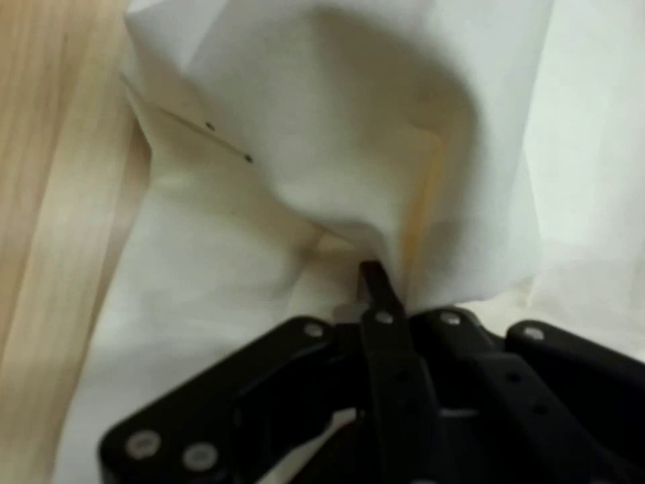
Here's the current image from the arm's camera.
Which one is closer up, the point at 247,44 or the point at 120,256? the point at 247,44
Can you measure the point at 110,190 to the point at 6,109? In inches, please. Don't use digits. two inches
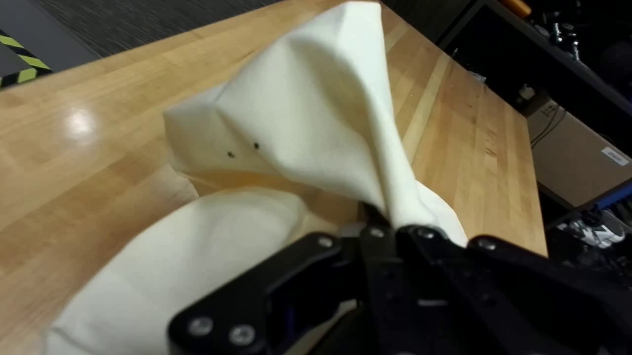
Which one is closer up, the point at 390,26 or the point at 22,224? the point at 22,224
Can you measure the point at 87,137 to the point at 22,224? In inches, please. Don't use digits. three inches
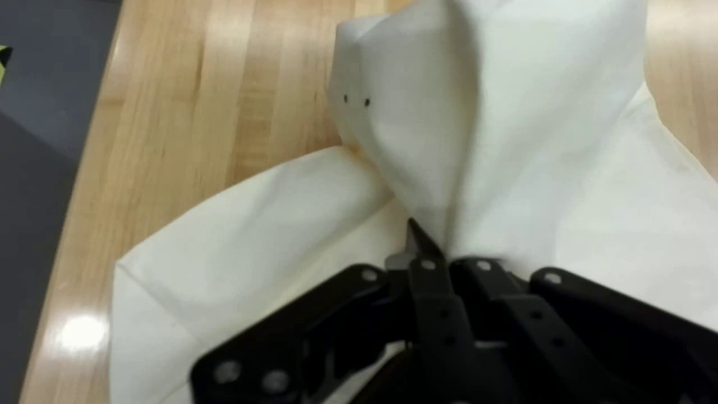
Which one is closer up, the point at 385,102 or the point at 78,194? the point at 385,102
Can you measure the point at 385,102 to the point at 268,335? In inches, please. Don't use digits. four inches
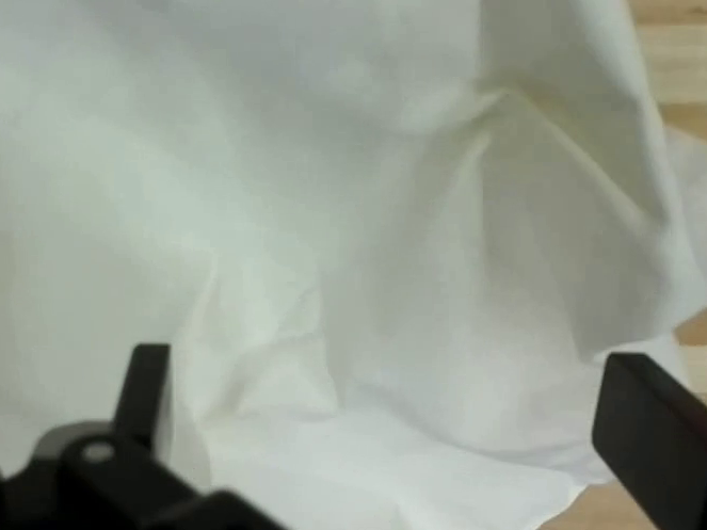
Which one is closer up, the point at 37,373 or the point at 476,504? the point at 37,373
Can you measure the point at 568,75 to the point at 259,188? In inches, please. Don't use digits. four inches
